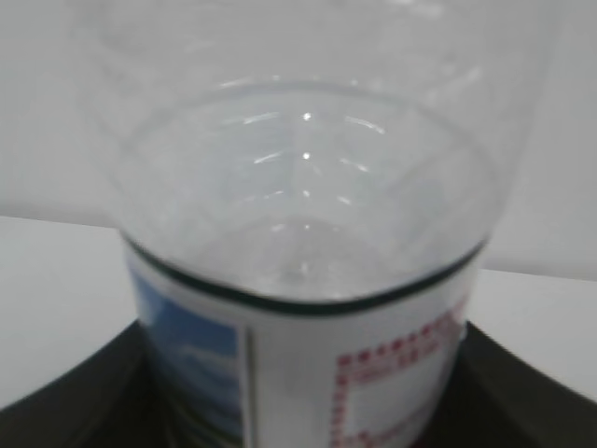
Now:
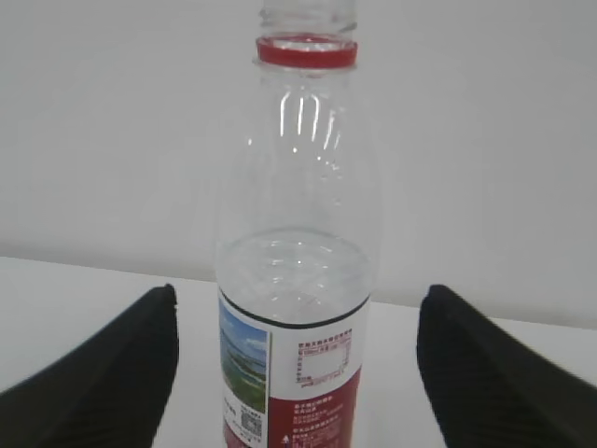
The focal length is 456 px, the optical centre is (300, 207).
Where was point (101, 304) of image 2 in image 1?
[112, 263]
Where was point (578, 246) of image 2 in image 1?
[549, 206]
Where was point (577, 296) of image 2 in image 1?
[547, 250]
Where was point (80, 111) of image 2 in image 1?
[82, 83]
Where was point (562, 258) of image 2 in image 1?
[534, 216]
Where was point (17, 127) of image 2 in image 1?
[23, 99]
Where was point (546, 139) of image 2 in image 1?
[520, 108]
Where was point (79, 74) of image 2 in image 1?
[80, 48]
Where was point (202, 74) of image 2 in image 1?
[197, 47]
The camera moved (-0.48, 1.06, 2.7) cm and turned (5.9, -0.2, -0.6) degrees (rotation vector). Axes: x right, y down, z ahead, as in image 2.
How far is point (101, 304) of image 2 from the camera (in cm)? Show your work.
Match in image 1: (112, 263)
Lens distortion: small
With the camera's turn undone = (112, 263) rotated by (-5.9, 0.2, 0.6) degrees = (110, 309)
Parallax in x = 110 - 101 = 9 px, too small to triangulate
Depth ≈ 35.2 cm
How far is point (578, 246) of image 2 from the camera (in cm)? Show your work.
Match in image 1: (549, 206)
Lens distortion: small
With the camera's turn undone = (549, 206) rotated by (-5.9, 0.2, 0.6) degrees = (552, 256)
Parallax in x = 552 - 578 = -26 px
Pixels from centre = 552 - 300 = 252 px
Depth = (focal length · move right - pixels from centre · move ahead) / parallax = (456 · (-0.48) - 252 · 2.7) / (-26) = (-218.88 - 680.4) / (-26) = -899.28 / (-26) = 34.6 cm
